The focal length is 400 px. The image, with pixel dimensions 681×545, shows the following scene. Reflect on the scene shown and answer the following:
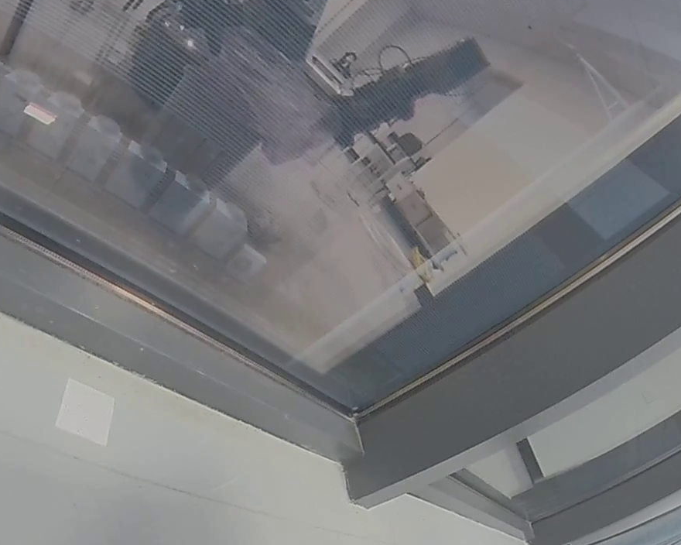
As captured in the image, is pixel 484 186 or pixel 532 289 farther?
pixel 532 289

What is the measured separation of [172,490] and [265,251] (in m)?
0.32

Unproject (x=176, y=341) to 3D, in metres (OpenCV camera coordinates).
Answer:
(-0.213, 0.085, 0.493)

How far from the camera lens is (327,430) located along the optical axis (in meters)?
0.66

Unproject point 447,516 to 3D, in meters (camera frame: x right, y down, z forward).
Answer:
(0.328, 0.637, 0.984)

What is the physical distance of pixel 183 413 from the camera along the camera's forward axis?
0.48 meters

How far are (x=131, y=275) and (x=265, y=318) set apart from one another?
20.1 cm

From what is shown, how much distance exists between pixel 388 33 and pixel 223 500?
1.821 ft

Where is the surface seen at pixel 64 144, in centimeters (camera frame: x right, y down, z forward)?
(-27.7, -15.3, 36.6)

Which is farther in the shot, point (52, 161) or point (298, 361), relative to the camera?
point (298, 361)

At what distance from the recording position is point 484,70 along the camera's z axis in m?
0.43

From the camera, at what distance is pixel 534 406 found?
56.2 centimetres

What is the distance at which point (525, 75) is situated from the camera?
17.40 inches

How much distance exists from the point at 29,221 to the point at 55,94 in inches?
6.36

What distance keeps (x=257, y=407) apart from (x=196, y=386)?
0.10m

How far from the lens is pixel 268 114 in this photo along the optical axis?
41.4cm

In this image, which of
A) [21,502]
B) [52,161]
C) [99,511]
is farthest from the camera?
[52,161]

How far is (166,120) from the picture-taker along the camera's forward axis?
38.8 cm

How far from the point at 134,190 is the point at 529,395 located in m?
0.60

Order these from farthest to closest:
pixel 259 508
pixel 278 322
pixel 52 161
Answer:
pixel 278 322 > pixel 259 508 > pixel 52 161

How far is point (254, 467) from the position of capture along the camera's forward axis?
20.52 inches

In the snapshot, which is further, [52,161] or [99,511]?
[52,161]

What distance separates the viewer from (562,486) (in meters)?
1.64
